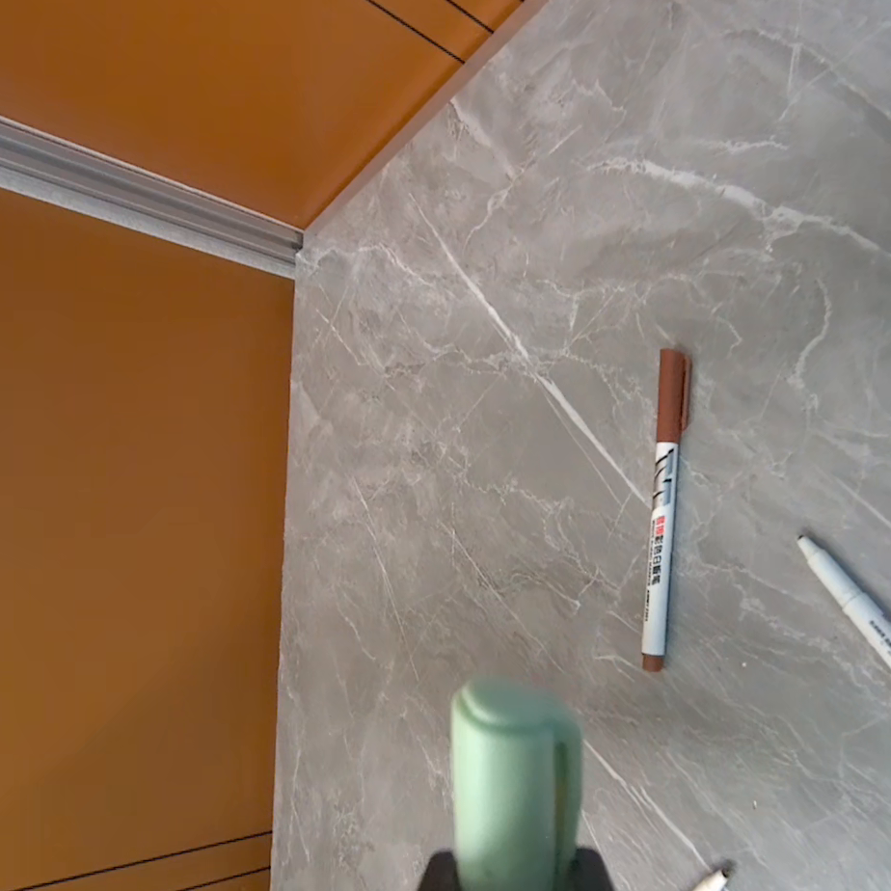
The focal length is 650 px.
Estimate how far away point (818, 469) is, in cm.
25.6
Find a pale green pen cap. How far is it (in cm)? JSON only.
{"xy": [515, 729], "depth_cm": 7.5}
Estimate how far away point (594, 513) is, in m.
0.35
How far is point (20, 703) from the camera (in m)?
0.58
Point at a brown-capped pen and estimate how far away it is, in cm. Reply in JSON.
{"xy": [676, 367], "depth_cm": 30.1}
